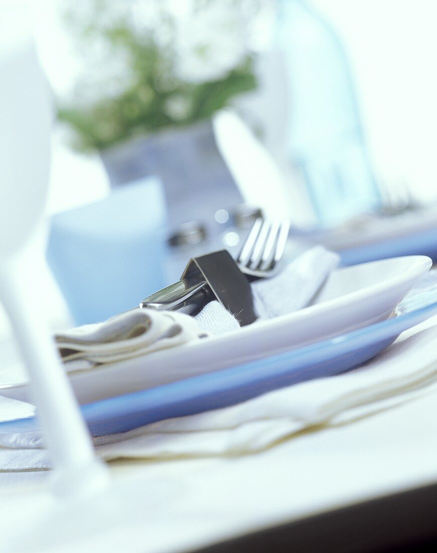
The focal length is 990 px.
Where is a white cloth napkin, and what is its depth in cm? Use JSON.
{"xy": [187, 328], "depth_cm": 46.8}
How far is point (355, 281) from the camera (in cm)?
58.7
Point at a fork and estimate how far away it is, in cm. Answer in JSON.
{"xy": [225, 271], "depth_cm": 54.6}
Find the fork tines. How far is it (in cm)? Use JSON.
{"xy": [264, 245], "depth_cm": 70.0}
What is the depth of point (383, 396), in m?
0.463
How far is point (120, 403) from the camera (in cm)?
46.4
